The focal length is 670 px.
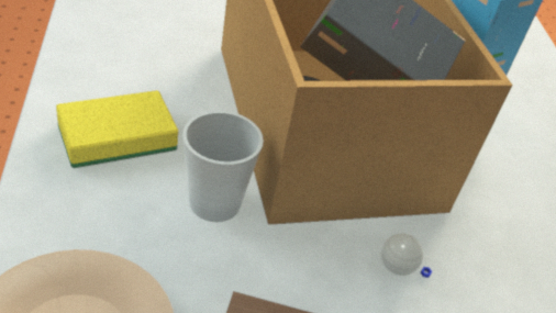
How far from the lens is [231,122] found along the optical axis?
25.18 inches

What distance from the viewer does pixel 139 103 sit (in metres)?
0.719

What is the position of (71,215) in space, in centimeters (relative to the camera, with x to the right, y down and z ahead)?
(-19.4, 5.6, 63.0)

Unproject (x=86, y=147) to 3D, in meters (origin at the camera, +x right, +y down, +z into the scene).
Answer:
(-0.189, -0.009, 0.662)

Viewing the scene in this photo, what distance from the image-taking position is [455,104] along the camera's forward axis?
0.598m

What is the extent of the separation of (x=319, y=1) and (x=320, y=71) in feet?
0.284

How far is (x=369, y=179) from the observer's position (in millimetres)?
644

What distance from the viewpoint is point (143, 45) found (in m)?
0.848

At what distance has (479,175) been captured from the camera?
763mm

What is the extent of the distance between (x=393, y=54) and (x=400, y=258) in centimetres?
18.5

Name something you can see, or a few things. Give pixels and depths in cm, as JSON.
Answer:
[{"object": "cup", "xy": [214, 178], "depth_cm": 59.9}, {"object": "sponge", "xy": [115, 129], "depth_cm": 68.4}, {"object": "ball", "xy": [402, 254], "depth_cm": 61.1}]

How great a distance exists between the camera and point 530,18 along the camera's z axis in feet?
2.297

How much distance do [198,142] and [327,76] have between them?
0.271 m

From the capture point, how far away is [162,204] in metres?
0.657
